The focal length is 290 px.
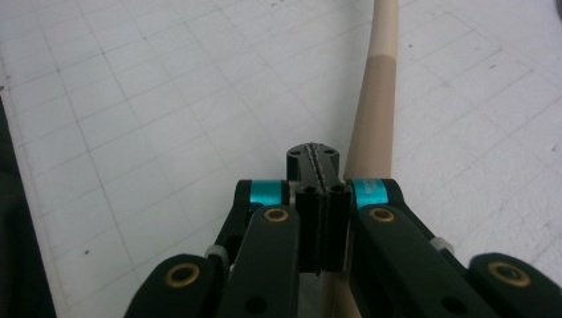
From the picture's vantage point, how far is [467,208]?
0.377 ft

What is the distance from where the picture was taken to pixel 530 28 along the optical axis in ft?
0.561

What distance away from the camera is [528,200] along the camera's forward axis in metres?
0.117

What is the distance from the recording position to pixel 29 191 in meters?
0.117

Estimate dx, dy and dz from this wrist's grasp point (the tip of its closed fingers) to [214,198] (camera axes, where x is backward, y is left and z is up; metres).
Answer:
(-0.005, 0.036, -0.010)

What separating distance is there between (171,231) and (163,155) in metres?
0.035

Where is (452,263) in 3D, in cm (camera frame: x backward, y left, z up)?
(-6.0, -3.6, -2.2)

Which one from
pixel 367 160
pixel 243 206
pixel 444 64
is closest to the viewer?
pixel 243 206

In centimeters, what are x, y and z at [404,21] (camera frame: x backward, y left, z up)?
(-17.3, -7.5, 8.2)

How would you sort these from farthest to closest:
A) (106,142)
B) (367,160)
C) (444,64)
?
(444,64) → (106,142) → (367,160)

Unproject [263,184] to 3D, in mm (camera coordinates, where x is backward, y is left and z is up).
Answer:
(-83, 5, -8)

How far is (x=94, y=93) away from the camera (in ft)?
0.469

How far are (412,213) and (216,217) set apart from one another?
72 mm

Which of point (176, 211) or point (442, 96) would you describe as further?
point (442, 96)

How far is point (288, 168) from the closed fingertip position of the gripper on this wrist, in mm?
20

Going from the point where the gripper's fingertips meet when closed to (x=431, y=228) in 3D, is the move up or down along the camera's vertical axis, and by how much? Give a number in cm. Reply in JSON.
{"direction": "down", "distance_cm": 2.1}

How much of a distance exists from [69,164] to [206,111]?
63 millimetres

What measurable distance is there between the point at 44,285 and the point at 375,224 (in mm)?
114

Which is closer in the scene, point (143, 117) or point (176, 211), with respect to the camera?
point (176, 211)

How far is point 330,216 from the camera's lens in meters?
0.075

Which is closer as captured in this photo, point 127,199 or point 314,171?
point 314,171

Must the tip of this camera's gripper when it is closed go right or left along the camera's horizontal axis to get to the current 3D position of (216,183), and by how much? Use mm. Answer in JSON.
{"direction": "left", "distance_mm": 36}

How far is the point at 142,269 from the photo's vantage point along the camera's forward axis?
4.08 inches

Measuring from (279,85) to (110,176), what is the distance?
0.088m

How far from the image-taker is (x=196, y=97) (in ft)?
0.467

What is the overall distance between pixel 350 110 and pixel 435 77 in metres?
0.052

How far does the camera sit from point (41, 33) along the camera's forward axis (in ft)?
0.537
